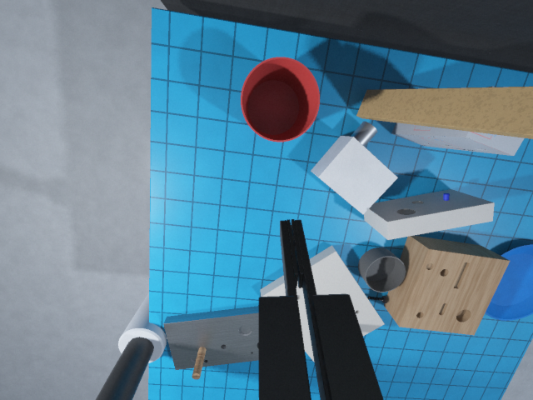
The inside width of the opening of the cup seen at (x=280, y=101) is 90 mm.
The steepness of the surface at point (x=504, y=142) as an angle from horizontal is 0 degrees.
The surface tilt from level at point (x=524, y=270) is 0 degrees.
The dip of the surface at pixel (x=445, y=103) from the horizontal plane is 70 degrees.
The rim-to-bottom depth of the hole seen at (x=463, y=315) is 12 mm.
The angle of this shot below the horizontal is 74 degrees.
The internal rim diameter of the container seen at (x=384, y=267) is 73 mm.
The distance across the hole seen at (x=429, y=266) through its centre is 13 mm.
